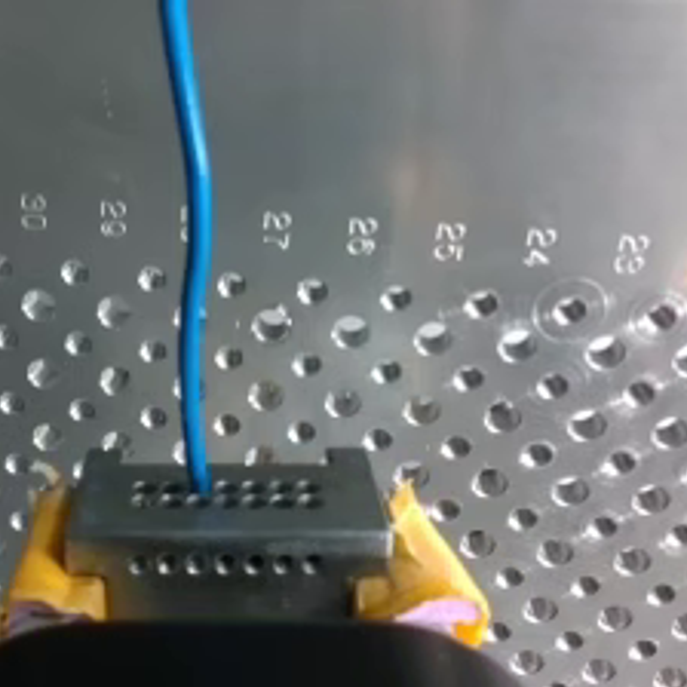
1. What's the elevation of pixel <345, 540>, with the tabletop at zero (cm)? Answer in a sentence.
Its height is 11.6 centimeters.
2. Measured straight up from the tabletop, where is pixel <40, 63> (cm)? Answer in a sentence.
Its height is 0.0 centimeters.
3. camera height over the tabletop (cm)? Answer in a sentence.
The camera is at 21.1 centimeters.
